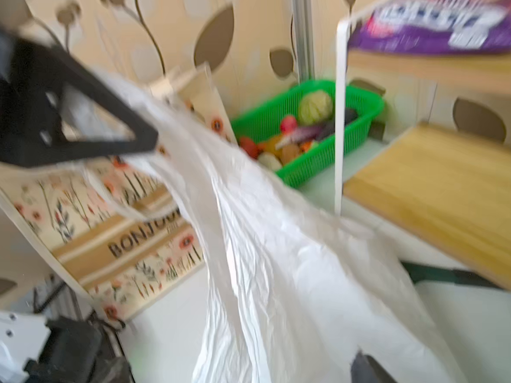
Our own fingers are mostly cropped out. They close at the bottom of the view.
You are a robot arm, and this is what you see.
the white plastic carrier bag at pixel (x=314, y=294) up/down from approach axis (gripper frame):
down 9.6 centimetres
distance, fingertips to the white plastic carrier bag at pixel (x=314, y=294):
18.1 centimetres
